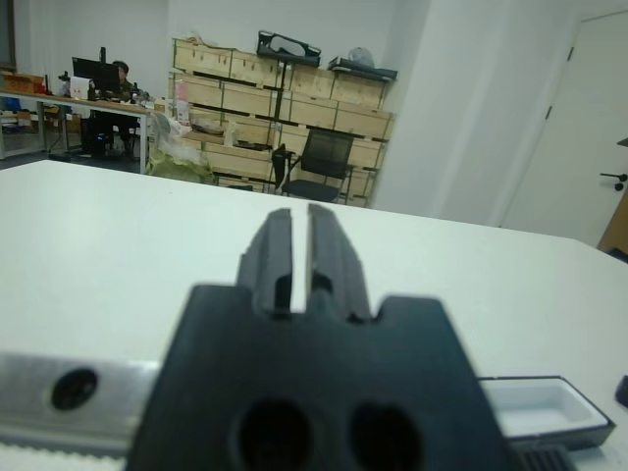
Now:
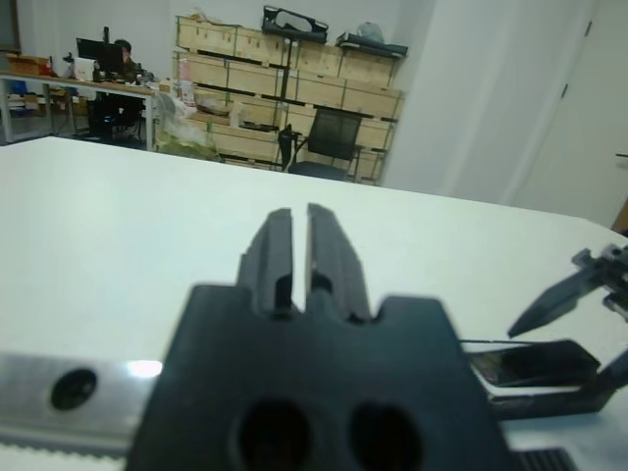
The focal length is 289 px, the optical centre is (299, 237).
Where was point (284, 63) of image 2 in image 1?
[277, 85]
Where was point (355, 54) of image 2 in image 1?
[347, 77]
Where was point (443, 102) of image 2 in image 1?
[431, 124]
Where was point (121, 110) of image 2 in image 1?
[115, 128]
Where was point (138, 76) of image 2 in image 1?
[134, 95]
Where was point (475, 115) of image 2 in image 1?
[463, 136]
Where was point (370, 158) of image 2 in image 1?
[362, 176]
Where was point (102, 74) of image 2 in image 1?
[97, 92]
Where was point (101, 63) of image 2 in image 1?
[97, 82]
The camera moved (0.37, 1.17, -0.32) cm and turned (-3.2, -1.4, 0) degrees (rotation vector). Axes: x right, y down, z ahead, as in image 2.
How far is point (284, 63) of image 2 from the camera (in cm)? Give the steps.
Match in image 1: (277, 85)
Lens distortion: small
Without the rotation = (277, 85) rotated by (3.2, 1.4, 0) degrees = (284, 64)
Parallax in y = 64 - 63 = 1 px, too small to triangulate
Depth by eye ≈ 288.8 cm
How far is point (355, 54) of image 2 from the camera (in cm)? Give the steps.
Match in image 1: (347, 77)
Lens distortion: small
Without the rotation = (347, 77) rotated by (3.2, 1.4, 0) degrees = (356, 54)
Parallax in x = 356 - 355 = 1 px, too small to triangulate
Depth by eye ≈ 294.9 cm
